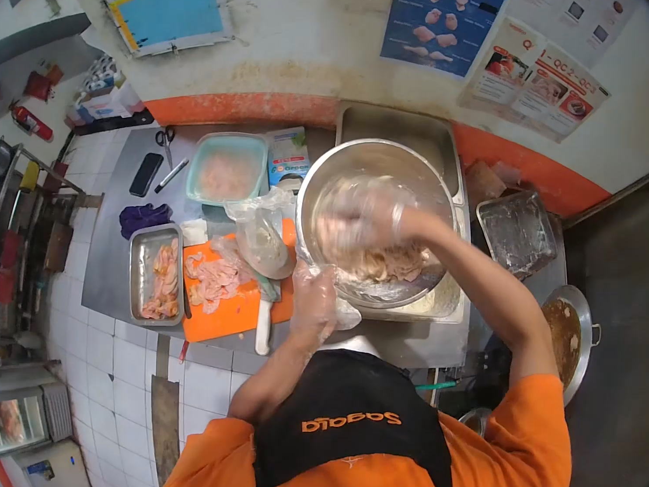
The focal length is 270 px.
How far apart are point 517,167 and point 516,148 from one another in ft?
0.26

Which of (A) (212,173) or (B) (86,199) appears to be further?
(B) (86,199)

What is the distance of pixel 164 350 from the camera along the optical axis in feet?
4.46

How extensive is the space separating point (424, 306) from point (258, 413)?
0.46 metres

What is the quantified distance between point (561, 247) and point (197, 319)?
151.5 centimetres

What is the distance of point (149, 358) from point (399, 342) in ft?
5.18

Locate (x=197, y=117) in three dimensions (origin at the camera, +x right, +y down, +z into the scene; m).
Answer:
(-0.394, -0.394, 0.703)

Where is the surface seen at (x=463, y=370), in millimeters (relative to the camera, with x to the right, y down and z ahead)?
(484, 438, 764)

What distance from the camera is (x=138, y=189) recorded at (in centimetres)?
68.8

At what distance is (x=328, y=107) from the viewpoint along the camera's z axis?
25.94 inches

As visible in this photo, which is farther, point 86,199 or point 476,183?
point 86,199

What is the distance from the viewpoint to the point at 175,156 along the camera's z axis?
0.72 m

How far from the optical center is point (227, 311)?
618 mm

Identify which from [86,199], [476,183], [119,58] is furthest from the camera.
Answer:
[86,199]

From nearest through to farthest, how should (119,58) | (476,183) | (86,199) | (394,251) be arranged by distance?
1. (394,251)
2. (119,58)
3. (476,183)
4. (86,199)

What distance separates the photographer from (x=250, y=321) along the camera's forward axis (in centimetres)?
62.5

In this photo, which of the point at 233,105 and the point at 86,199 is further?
the point at 86,199

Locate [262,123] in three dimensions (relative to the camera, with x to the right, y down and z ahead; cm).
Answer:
(-19.1, -37.5, 76.1)

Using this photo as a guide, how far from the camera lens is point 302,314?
329mm

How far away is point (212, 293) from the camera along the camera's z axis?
615 mm

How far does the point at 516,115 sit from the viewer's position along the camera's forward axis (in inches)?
21.61

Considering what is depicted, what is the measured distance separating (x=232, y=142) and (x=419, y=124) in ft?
1.67

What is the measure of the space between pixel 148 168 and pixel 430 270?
84.9 cm
